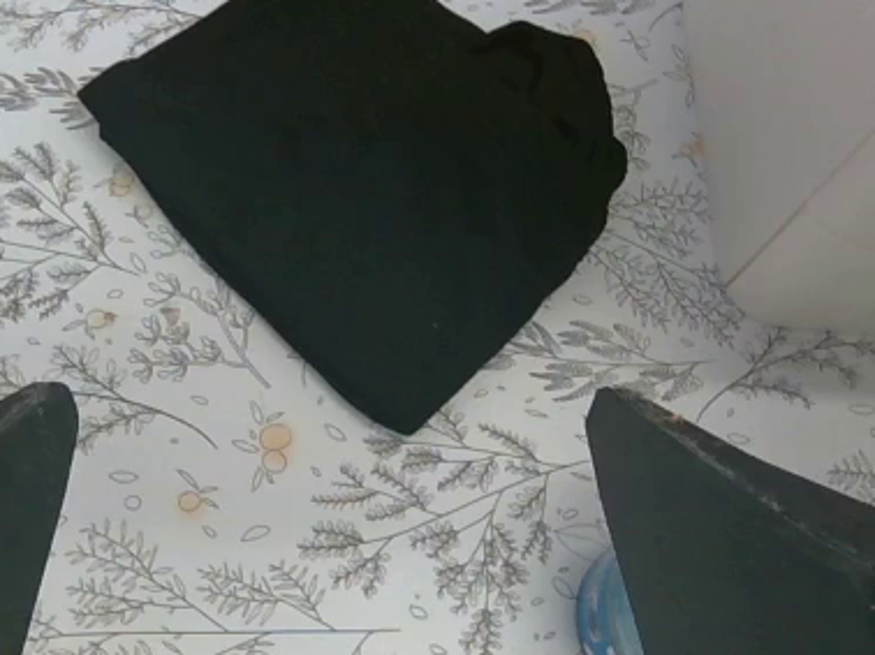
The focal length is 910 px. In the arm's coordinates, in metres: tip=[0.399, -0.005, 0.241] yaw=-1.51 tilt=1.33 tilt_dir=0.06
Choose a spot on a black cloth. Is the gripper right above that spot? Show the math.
Black cloth: pixel (390, 172)
Spot straight below the gripper: (320, 593)
Offset right in the image ≈ 0.027 m
Offset up in the image ≈ 0.173 m
Image right, in the arm's axes = (cos(yaw), sin(yaw)) = (cos(-1.51), sin(-1.51)) = (0.061, -0.998)
Image up, in the arm's axes = (-sin(yaw), cos(yaw)) = (0.998, 0.061)
Move = offset right × image right + offset up × image up = 0.027 × (0.061, -0.998) + 0.173 × (0.998, 0.061) = (0.174, -0.016) m
Goal = tip + move = (0.399, -0.005) + (0.174, -0.016) = (0.573, -0.021) m
Distance to move = √(0.174² + (-0.016)²) = 0.175 m
Lined up (within 0.02 m)? 0.175 ≥ 0.02, so no
